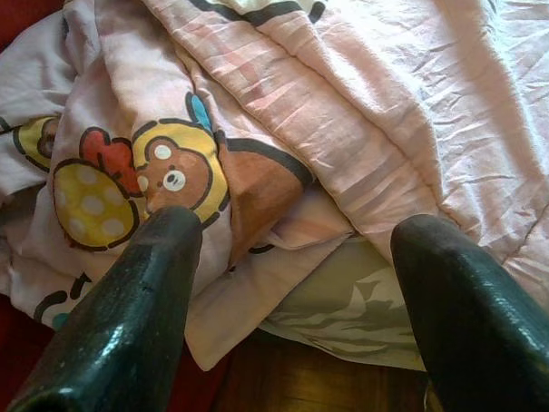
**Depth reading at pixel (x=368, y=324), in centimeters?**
around 31.9 centimetres

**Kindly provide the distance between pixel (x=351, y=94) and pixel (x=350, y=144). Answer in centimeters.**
around 3.3 centimetres

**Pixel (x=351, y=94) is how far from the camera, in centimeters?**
around 24.6 centimetres

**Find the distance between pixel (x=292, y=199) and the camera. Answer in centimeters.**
around 25.1 centimetres

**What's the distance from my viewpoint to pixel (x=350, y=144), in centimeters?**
around 24.6 centimetres

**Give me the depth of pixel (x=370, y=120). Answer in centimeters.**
around 24.6 centimetres

